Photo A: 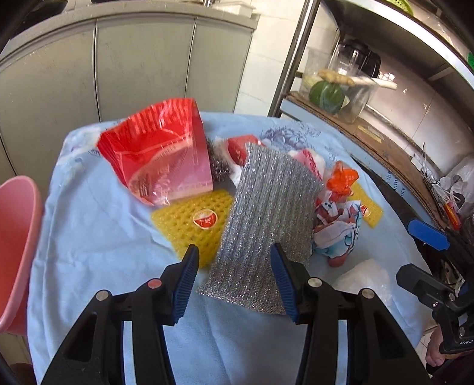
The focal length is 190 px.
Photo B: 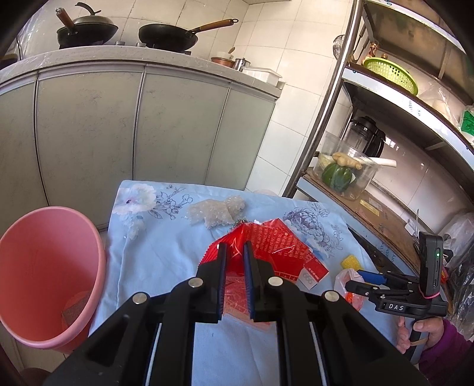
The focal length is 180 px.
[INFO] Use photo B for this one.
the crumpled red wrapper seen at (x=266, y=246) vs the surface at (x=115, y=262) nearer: the crumpled red wrapper seen at (x=266, y=246)
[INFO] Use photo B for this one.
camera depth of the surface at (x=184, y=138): 734 millimeters
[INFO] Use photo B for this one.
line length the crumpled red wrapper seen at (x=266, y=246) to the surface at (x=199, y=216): 151 millimeters
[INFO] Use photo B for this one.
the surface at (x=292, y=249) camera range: 139 millimeters
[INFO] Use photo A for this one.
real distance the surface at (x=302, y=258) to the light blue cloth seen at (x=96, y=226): 186 millimeters
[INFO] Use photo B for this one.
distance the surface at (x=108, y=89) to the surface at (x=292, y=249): 652 millimeters
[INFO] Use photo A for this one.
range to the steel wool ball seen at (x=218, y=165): 184 millimeters
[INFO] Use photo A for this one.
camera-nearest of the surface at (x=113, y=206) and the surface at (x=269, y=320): the surface at (x=269, y=320)
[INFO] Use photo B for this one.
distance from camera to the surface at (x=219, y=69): 603 millimeters
